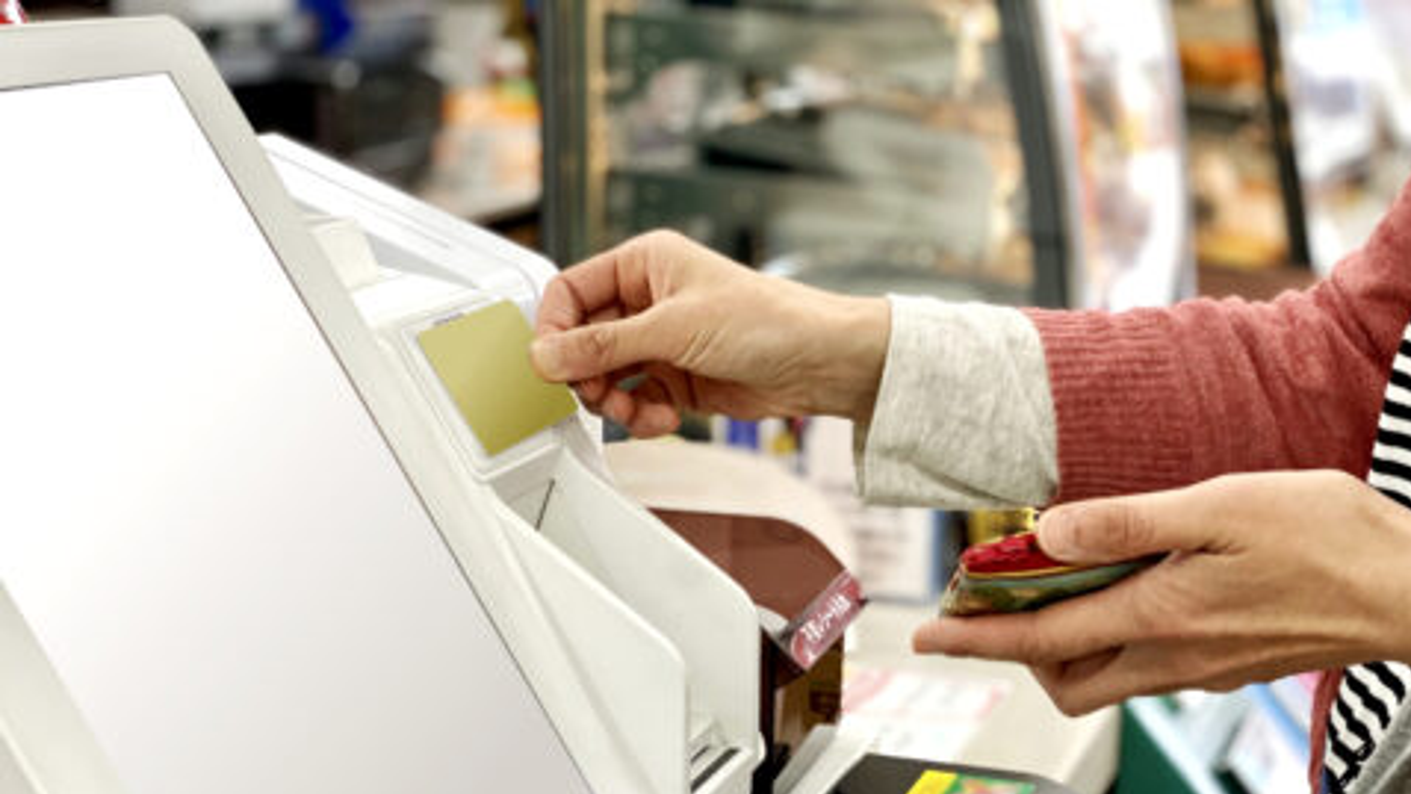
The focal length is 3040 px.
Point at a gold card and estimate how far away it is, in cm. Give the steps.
Pixel: (494, 376)
Opposite edges: (453, 320), (535, 432)
Span in pixels = √((535 - 453)² + (432 - 320)²) = 139 px
Physical span ≈ 4.9 cm
Depth = focal length · physical span / span in pixels = 3040 · 4.9 / 139 = 107.2 cm
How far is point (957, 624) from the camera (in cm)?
98.7
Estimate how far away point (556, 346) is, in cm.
109.1
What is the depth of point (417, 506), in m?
1.000
